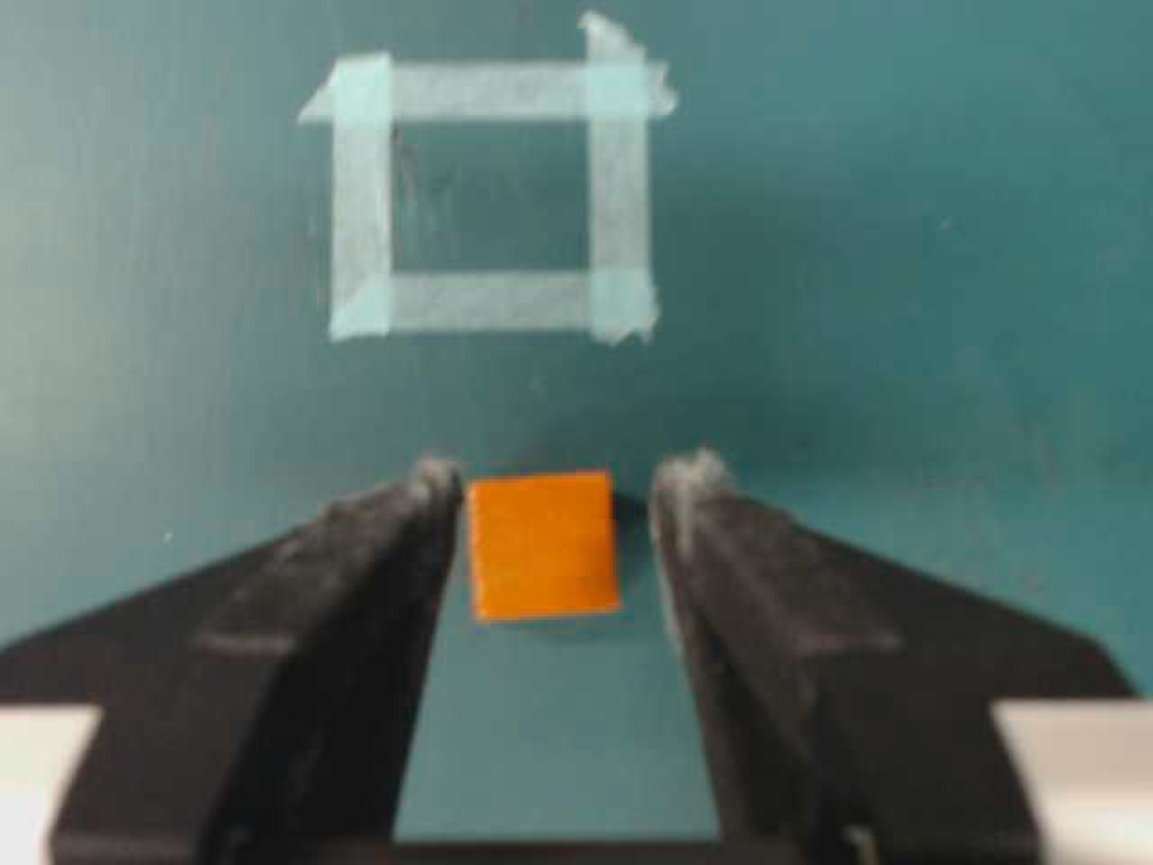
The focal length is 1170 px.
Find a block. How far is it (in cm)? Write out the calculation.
Pixel: (543, 543)
Edges: (471, 552), (613, 541)
Span in the image = √((613 − 471)² + (552 − 541)²) = 142 px
Actual span ≈ 2.4 cm
Depth = focal length × actual span / span in the image = 1170 × 2.4 / 142 = 19.8 cm
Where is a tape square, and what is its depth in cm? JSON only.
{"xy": [481, 193], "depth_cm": 24.3}
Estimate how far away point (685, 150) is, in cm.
24.7
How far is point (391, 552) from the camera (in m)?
0.11
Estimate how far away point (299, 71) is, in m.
0.25
